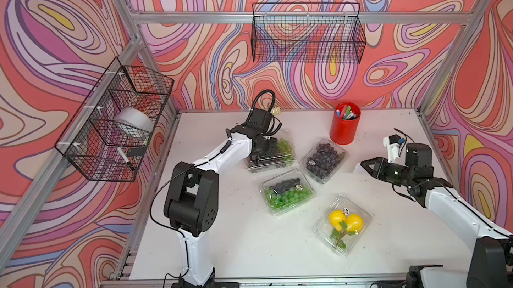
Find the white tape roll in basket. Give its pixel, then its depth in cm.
(136, 118), 75.4 cm
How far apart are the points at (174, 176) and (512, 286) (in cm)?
62.6
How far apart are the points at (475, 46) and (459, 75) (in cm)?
12.1
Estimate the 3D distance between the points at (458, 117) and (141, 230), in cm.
123.8
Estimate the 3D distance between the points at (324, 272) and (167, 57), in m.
0.970
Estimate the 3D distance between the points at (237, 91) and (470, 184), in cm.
100.1
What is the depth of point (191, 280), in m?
0.623
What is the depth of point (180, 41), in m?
0.991
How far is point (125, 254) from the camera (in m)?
0.868
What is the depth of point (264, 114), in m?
0.780
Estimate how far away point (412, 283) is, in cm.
66.8
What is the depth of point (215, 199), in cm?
53.8
